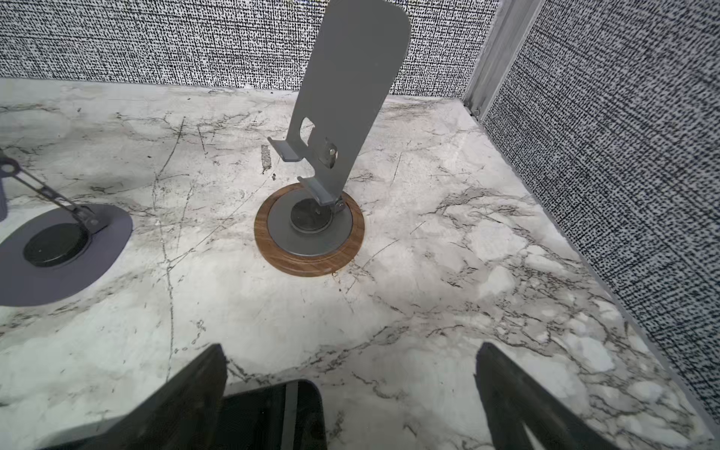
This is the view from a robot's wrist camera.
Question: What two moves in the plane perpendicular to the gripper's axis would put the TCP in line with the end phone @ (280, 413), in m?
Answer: 0.035 to the left; 0.057 down

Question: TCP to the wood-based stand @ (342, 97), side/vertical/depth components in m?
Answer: 0.002 to the left; 0.080 up; 0.096 forward

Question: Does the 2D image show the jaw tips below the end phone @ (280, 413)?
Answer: no

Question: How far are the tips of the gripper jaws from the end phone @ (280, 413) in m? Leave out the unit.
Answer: 0.068

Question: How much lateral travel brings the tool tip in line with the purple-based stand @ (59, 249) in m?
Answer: 0.203 to the left

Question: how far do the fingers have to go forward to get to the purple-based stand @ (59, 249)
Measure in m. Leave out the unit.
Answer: 0.089

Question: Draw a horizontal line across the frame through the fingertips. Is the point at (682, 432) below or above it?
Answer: below

